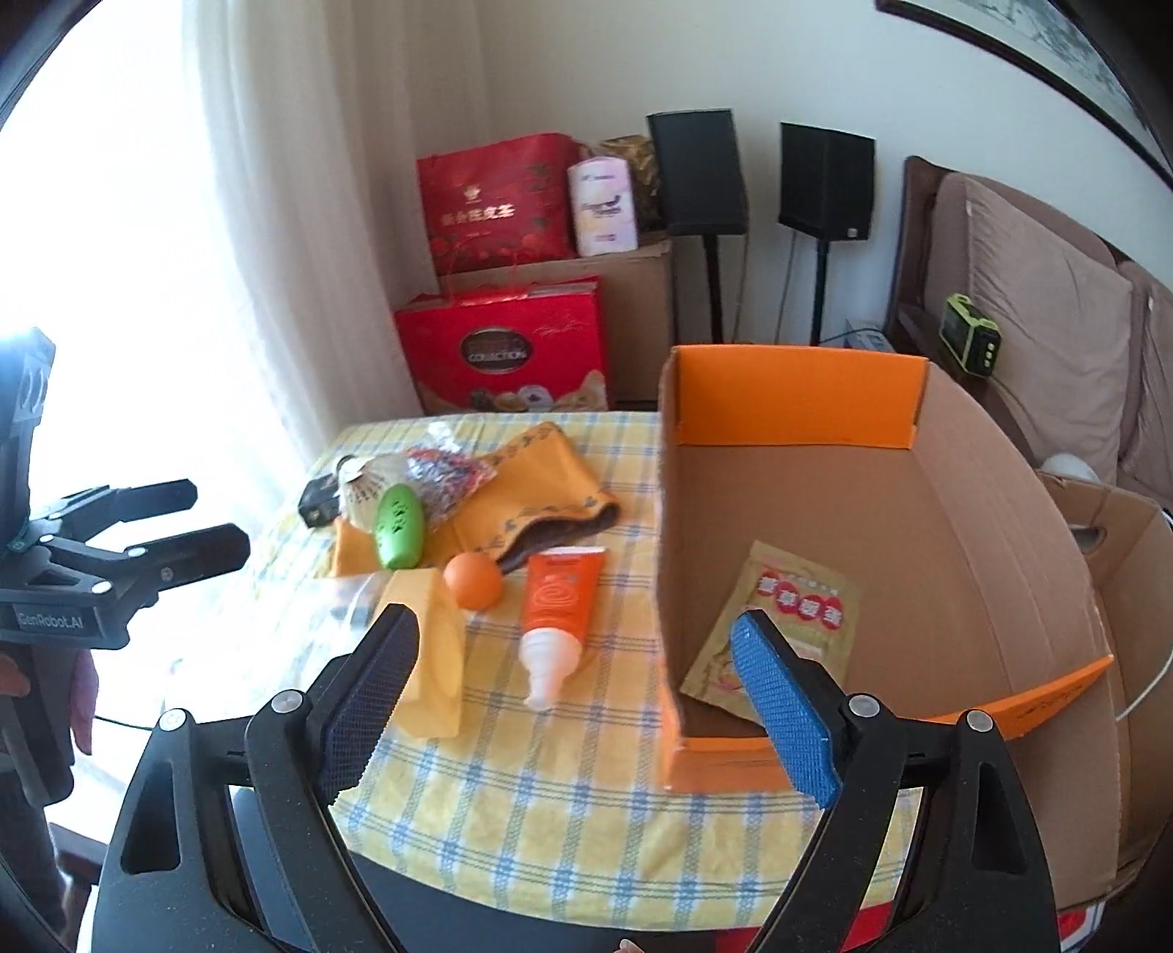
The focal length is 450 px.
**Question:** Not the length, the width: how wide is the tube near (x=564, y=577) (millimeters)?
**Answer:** About 37 millimeters, judging by the image.

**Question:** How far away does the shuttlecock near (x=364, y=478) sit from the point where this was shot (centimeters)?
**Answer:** The camera is 32.5 centimeters from the shuttlecock near (x=364, y=478).

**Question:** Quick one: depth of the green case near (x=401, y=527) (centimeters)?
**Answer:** 30.8 centimeters.

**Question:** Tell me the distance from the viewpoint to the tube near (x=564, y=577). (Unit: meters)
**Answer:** About 0.274 meters.

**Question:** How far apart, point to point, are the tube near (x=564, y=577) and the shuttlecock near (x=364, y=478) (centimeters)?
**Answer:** Just about 17.6 centimeters.

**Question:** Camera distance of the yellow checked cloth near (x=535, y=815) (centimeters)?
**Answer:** Estimated at 18.2 centimeters.

